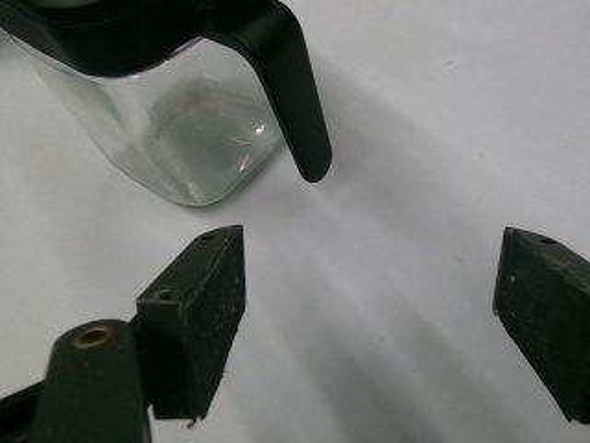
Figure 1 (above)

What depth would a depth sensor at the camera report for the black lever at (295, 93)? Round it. about 12 cm
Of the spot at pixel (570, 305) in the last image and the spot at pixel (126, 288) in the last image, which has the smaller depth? the spot at pixel (570, 305) in the last image
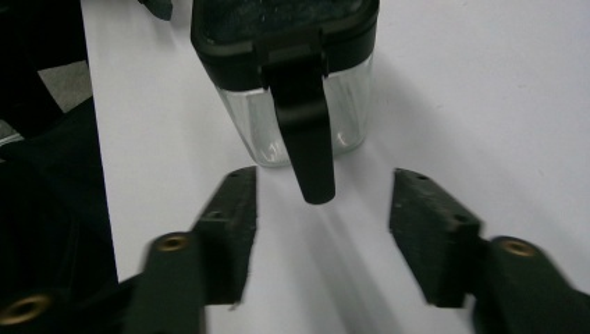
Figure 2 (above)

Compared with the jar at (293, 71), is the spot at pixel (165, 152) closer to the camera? no
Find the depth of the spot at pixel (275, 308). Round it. about 14 cm
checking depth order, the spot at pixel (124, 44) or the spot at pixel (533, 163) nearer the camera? the spot at pixel (533, 163)
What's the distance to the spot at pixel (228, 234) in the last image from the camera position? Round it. about 7 cm
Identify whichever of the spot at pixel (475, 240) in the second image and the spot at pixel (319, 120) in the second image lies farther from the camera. the spot at pixel (319, 120) in the second image
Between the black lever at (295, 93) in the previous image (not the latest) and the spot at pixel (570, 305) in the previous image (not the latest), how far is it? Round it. about 9 cm
